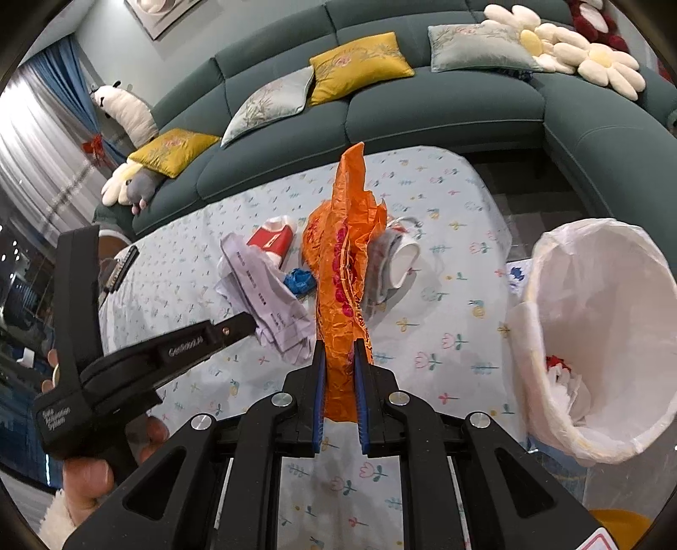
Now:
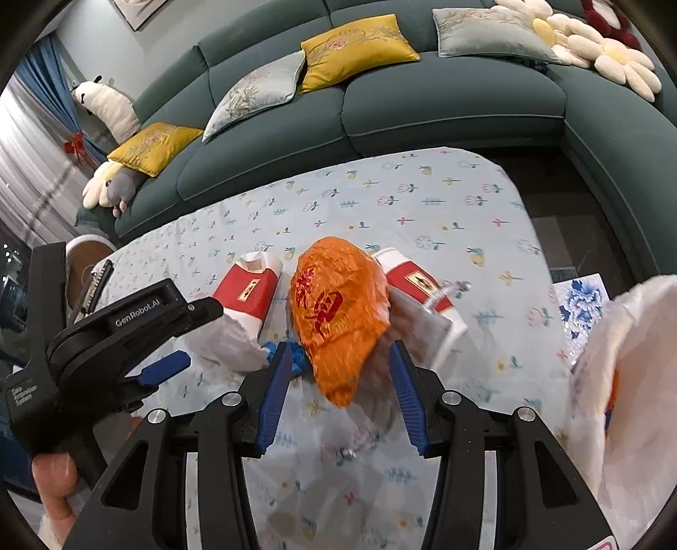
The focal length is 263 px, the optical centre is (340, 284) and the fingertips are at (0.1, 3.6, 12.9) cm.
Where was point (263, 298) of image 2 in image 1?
[282, 246]
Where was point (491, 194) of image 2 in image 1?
[450, 175]
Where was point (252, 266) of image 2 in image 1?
[274, 226]
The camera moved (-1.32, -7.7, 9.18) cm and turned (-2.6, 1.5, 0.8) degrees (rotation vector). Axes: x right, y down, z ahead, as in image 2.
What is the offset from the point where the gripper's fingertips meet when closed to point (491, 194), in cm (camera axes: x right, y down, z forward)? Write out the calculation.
Match in image 1: (450, 175)
Lens distortion: too large to triangulate
Depth ≈ 23.3 cm
Right of the camera ≈ 16.0 cm
Down from the camera ≈ -9.5 cm
Offset = (right, down, depth) - fingertips = (16.0, -9.5, 23.3) - (0.1, 3.6, 12.9) = (15.9, -13.1, 10.4) cm
Between the fingers? no
